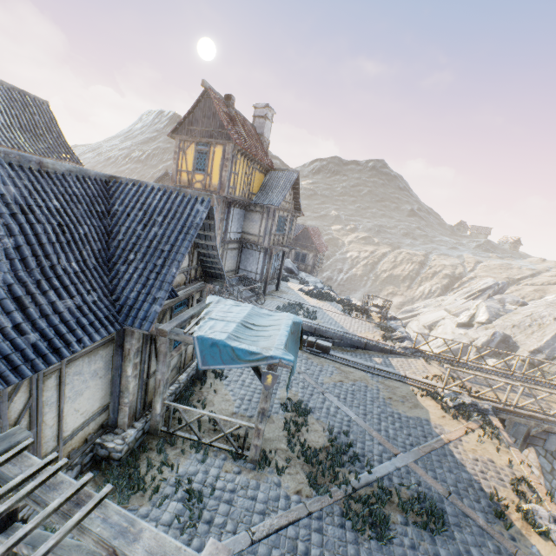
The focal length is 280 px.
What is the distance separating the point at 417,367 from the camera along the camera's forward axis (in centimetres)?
1474

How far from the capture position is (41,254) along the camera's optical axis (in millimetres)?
5078

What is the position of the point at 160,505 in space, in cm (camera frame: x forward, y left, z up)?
(570, 241, -466)

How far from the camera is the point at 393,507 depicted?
22.0 ft

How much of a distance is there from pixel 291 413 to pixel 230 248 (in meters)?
13.8

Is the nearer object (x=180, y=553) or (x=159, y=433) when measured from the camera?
(x=180, y=553)

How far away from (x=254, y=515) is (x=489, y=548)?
527cm

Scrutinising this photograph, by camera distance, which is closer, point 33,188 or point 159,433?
point 33,188

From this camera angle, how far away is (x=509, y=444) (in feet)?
32.1

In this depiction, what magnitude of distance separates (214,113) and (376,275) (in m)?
54.1

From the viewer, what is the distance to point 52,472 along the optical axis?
298 cm

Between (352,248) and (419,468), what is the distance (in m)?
69.9

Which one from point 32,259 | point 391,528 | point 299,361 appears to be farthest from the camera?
point 299,361

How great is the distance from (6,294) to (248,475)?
6.27 meters

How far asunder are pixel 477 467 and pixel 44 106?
25.0 m

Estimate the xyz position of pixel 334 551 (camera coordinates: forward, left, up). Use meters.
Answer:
(5.54, -1.13, -5.44)

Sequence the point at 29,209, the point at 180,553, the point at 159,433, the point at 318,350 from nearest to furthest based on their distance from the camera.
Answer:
1. the point at 180,553
2. the point at 29,209
3. the point at 159,433
4. the point at 318,350

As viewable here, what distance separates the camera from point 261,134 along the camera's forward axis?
22703 millimetres

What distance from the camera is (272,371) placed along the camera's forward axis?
657cm

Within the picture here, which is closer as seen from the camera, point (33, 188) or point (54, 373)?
point (54, 373)

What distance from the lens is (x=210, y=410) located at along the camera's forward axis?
8.70 m

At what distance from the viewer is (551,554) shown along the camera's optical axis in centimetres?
630

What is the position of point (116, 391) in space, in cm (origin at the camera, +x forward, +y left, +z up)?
(661, 383, -269)
